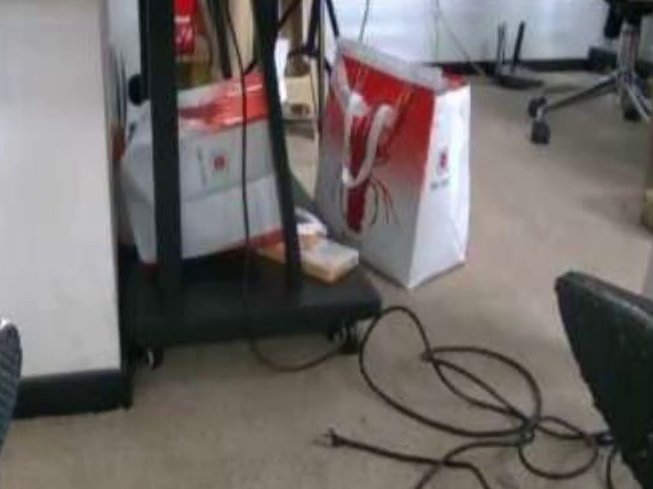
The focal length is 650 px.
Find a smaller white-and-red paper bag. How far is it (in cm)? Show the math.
Location: (405, 164)
Edge pixels: (317, 158), (470, 172)
Span in the image = sqrt((470 - 317)^2 + (172 - 158)^2) = 154 px
Physical span: about 31.0 cm
Depth = focal length * physical span / span in the image = 650 * 31.0 / 154 = 130.8 cm
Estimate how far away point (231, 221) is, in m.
1.059
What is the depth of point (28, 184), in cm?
82.5
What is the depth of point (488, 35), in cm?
299.6
